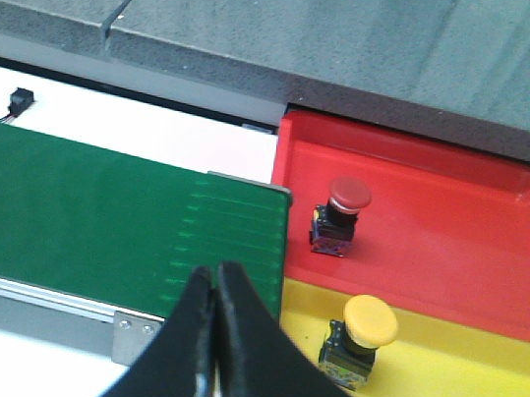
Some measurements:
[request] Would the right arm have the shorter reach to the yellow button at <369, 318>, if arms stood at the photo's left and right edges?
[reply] yes
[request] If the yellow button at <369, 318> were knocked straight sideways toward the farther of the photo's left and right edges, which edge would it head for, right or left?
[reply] left
